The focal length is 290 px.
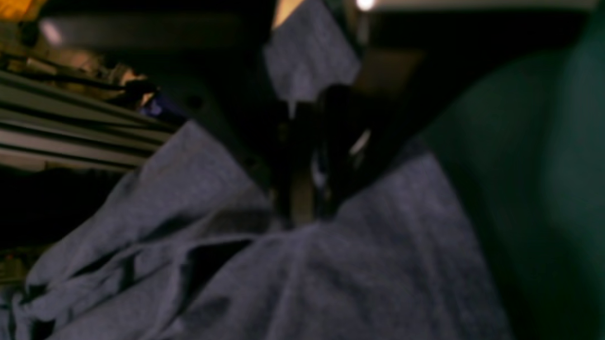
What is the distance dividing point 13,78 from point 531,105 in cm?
43.2

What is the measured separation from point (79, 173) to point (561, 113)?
126.3 cm

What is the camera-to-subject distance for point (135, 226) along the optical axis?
257 millimetres

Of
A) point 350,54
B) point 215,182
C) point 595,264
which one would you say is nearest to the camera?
point 595,264

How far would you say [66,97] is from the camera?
344 mm

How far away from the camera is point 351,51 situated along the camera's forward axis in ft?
0.510

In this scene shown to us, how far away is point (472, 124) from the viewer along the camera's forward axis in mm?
134

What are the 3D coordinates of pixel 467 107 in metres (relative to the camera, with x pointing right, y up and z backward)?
(0.077, 0.029, -0.136)

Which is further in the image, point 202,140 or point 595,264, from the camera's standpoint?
point 202,140

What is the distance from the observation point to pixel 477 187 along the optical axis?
0.421ft

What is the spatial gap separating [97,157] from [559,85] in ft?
1.419

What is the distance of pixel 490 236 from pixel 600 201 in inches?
1.50

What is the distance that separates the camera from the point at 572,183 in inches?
4.38

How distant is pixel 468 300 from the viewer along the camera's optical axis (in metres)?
0.115

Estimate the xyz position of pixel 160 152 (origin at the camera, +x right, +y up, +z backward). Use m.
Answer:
(-0.121, 0.014, -0.255)

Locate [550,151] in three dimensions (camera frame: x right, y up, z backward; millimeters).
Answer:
(99, 7, -117)

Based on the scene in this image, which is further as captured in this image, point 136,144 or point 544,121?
point 136,144

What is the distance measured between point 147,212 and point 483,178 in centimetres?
24.4

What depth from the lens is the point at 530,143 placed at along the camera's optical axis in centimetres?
12.1

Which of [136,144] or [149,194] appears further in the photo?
[136,144]

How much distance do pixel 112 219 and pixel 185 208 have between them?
0.240 ft

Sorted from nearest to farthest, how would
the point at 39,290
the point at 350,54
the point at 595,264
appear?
the point at 595,264
the point at 350,54
the point at 39,290

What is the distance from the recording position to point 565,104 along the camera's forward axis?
0.381 feet
